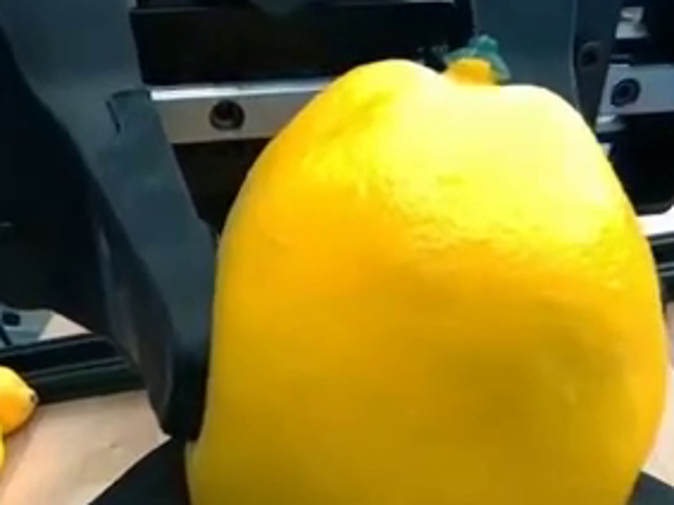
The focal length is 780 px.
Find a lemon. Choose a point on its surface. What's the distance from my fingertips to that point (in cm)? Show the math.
Where the fingertips would meet: at (365, 474), depth: about 10.9 cm
Lemon: at (437, 387), depth: about 7.0 cm
Forward = object depth - fingertip depth = 7.0 - 10.9 = -3.9 cm
Right of the fingertips: about 0.3 cm
Down from the fingertips: about -1.4 cm
Straight-line distance = sqrt(forward^2 + right^2 + down^2) = sqrt((-3.9)^2 + 0.3^2 + (-1.4)^2) = 4.2 cm
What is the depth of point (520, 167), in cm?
7.1
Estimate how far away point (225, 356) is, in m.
0.074
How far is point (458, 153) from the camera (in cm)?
7.1
